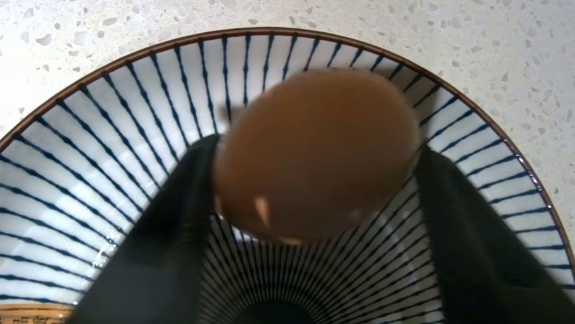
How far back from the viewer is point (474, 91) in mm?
159

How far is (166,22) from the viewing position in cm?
13.8

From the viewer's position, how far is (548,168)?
0.531 feet

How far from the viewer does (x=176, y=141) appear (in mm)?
138

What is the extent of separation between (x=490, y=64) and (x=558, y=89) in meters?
0.032

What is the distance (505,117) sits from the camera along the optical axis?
160 mm

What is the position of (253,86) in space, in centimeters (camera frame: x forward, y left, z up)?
(13.8, 1.1, 2.5)

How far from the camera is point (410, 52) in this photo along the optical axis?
0.155m

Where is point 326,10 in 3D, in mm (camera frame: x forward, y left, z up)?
(150, -14, 55)

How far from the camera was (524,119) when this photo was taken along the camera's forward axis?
6.37 inches

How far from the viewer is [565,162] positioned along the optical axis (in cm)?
16.4

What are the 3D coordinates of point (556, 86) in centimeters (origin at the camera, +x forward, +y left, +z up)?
(16.7, -10.9, 3.1)

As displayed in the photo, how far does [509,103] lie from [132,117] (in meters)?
0.141

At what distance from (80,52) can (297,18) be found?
0.243 feet

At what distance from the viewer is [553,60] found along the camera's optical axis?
0.550 feet

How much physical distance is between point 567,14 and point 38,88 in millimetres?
204

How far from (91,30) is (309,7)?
0.075m

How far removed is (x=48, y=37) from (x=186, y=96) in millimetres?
48
